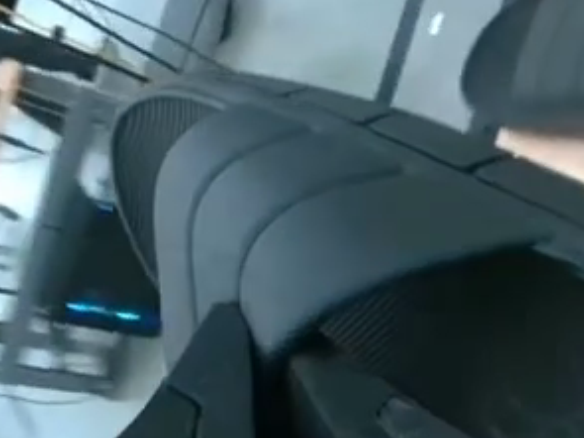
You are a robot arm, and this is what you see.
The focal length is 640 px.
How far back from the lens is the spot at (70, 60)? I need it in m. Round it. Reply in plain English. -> Measured from the camera, the spot at (70, 60) is 2.61 m away.
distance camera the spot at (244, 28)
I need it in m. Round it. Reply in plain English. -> Relative to the camera, the spot at (244, 28) sits at a depth of 2.68 m.
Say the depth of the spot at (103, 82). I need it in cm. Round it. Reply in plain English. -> From the viewpoint of this photo, the spot at (103, 82) is 270 cm away.
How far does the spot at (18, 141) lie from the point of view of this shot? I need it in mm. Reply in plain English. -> The distance from the camera to the spot at (18, 141) is 2377 mm.
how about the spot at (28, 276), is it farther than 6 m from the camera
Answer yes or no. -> No.
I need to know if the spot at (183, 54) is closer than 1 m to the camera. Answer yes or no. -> No.
